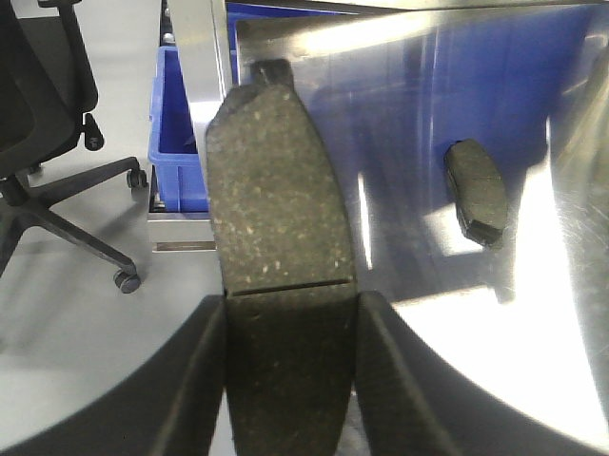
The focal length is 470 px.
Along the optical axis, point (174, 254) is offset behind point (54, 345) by 6.6 inches.
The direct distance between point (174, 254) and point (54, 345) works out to 13.7 inches.
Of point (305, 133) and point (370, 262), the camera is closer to point (305, 133).
